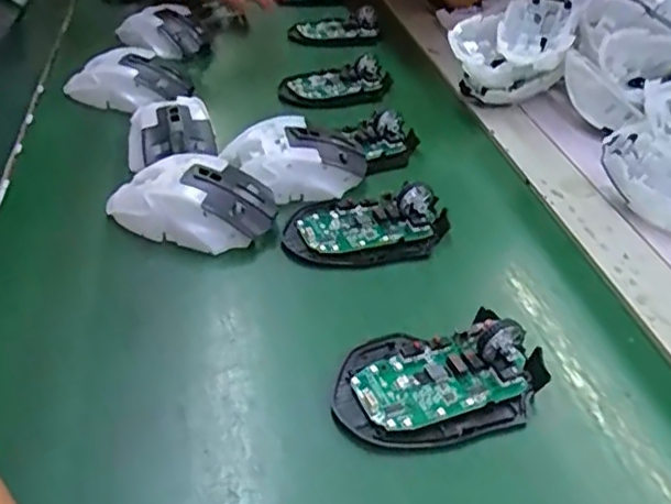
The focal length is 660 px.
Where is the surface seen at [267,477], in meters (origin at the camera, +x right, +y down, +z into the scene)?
(-0.031, 0.103, 0.302)

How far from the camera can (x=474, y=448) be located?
31.6cm

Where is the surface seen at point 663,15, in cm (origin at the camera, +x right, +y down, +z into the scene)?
(31.4, -22.5, 63.1)

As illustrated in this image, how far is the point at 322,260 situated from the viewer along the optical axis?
0.42 metres

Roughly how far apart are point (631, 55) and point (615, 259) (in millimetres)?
237

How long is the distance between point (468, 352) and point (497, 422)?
0.04 m

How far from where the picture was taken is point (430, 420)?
12.73 inches

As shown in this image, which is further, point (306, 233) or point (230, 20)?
point (230, 20)

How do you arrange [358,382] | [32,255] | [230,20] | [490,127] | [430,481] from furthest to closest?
[230,20], [490,127], [32,255], [358,382], [430,481]

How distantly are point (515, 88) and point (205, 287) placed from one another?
1.237 feet

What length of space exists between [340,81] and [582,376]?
0.37m

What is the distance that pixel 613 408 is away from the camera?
342mm

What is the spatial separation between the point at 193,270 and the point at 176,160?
0.264ft

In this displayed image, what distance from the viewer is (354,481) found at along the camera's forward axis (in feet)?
0.99

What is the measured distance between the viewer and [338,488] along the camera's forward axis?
30.0 centimetres

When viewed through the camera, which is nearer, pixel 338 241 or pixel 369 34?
pixel 338 241

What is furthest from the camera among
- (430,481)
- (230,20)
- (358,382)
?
(230,20)

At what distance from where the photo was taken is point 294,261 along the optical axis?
1.369ft

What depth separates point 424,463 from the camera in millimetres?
310

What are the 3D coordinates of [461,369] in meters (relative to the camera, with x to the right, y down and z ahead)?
(0.066, 0.061, 0.345)

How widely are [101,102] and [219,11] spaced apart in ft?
0.72

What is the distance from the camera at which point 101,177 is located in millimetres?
521

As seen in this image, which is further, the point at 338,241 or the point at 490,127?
the point at 490,127
